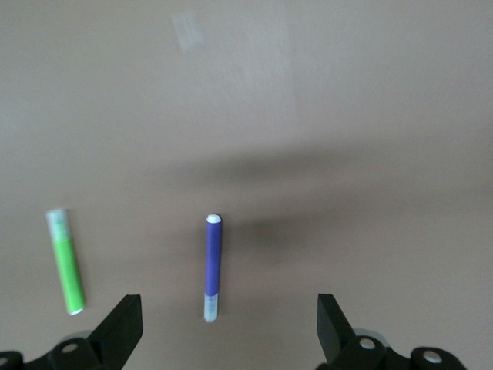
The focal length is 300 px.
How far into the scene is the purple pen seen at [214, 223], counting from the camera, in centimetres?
31.9 cm.
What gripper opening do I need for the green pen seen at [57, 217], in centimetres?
2.2 cm.
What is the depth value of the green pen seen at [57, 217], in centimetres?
33.1 cm.
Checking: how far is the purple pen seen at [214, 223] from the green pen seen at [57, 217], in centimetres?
17.8 cm.
